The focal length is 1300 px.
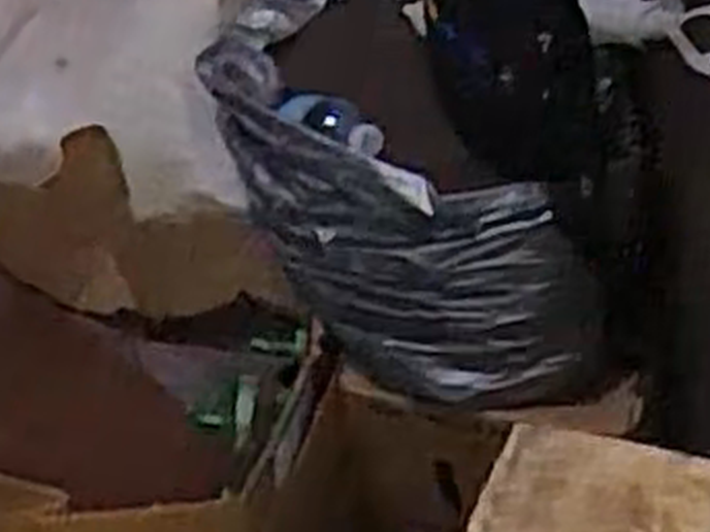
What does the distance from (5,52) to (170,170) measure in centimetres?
28.2

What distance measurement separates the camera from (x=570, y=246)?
127.6 centimetres

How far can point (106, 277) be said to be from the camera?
169.8 centimetres

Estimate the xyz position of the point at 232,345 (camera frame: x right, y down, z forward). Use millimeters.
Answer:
(-153, 99, 1666)

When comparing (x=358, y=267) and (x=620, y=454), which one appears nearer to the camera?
(x=620, y=454)

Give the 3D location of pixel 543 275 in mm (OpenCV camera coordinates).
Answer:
(188, 9, 1291)

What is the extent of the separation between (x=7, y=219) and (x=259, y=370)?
38.2 centimetres

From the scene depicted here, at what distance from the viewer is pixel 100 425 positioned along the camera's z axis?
165.6 centimetres

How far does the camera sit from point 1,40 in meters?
1.748

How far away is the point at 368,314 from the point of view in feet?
4.566

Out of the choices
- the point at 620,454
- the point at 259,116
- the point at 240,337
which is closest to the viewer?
the point at 620,454

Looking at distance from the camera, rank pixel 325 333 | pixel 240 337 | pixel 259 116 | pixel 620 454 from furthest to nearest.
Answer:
pixel 240 337
pixel 325 333
pixel 259 116
pixel 620 454

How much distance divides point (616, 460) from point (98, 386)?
4.045 ft

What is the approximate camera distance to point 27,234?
1.712m

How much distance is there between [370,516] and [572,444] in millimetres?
940

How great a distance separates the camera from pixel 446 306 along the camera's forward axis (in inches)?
53.17

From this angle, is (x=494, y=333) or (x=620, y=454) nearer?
(x=620, y=454)

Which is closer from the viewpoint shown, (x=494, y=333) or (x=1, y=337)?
(x=494, y=333)

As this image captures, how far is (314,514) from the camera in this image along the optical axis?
1.463 meters

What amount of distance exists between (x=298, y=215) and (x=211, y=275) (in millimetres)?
320

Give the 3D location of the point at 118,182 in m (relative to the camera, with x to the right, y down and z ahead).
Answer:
(-0.297, -0.106, 1.667)

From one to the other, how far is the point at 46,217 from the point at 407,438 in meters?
0.580

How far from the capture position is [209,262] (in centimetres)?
163.0
